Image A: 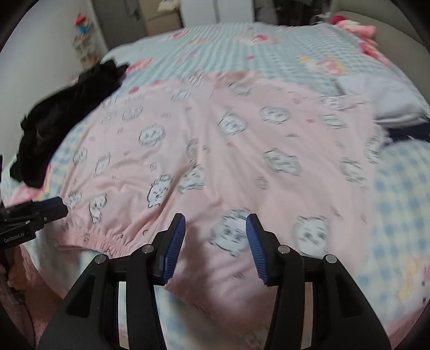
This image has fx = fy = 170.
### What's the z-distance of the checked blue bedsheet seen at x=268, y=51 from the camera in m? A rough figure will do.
0.41

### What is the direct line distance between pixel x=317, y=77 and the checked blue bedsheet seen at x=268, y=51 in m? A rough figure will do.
0.22

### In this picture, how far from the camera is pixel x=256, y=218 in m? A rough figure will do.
0.11

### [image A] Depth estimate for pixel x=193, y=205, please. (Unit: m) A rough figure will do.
0.15

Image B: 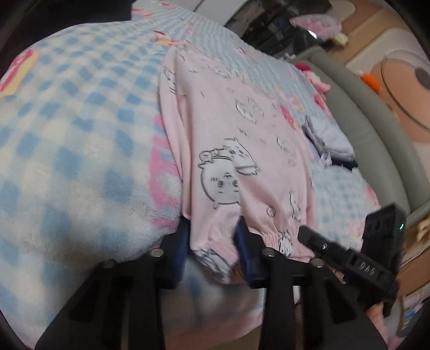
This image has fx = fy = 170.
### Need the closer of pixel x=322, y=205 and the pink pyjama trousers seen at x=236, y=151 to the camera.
pink pyjama trousers seen at x=236, y=151

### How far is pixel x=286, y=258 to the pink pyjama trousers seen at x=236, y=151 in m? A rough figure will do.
0.10

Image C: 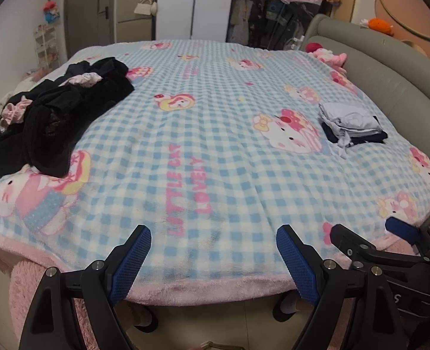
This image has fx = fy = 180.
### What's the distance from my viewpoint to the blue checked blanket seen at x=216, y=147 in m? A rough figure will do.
0.34

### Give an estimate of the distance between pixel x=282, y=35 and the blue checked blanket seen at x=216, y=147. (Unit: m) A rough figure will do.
2.24

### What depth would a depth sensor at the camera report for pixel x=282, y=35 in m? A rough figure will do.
1.62

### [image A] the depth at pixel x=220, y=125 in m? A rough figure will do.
0.21

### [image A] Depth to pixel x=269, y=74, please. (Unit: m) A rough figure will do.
0.30

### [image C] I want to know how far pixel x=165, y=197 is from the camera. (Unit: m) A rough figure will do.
0.25

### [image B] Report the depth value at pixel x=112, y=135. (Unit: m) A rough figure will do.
0.08

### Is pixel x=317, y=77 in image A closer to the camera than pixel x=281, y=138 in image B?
no

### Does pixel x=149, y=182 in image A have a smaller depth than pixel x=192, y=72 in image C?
yes

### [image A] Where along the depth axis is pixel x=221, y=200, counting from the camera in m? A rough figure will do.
0.15

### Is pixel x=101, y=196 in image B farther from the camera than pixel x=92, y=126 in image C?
no

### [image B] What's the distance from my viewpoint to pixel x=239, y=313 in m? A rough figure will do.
0.08

